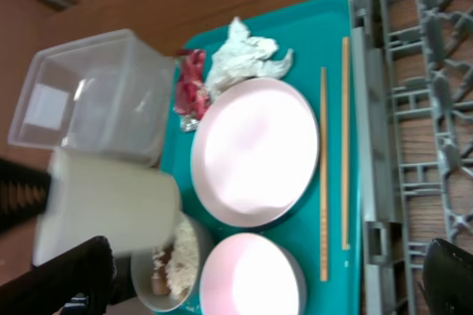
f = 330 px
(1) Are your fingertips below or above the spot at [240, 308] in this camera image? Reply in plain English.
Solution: In the camera image, the fingertips are above the spot at [240, 308].
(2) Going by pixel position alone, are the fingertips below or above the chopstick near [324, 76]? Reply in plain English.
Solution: The fingertips appear below the chopstick near [324, 76] in the camera image.
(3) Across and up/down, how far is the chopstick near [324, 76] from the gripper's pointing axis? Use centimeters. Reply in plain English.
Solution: In the gripper frame, pointing the fingers straight at the chopstick near [324, 76] calls for a shift of 6.7 centimeters right and 2.8 centimeters down.
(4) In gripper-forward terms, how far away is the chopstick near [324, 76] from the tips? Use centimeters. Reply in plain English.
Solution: The remaining forward travel before the fingers are even with the chopstick near [324, 76] is 31.4 centimeters.
